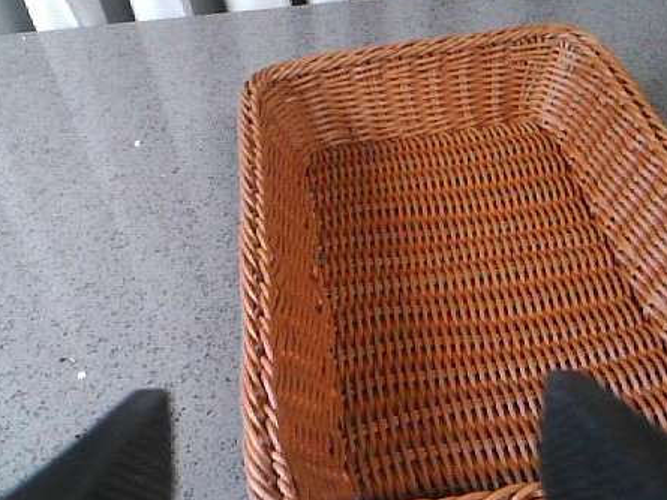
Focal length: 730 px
* **distance from camera to the brown wicker basket at (293, 303):** 37.1 cm.
* **line length the spot at (93, 351) to the brown wicker basket at (293, 303):** 12.8 cm.
* **closer: the spot at (597, 403) or the spot at (168, 322):** The spot at (597, 403).
* **camera-to-spot at (279, 5) distance:** 70.6 cm.
* **depth at the spot at (459, 0):** 67.2 cm.
* **depth to the spot at (93, 351):** 42.3 cm.
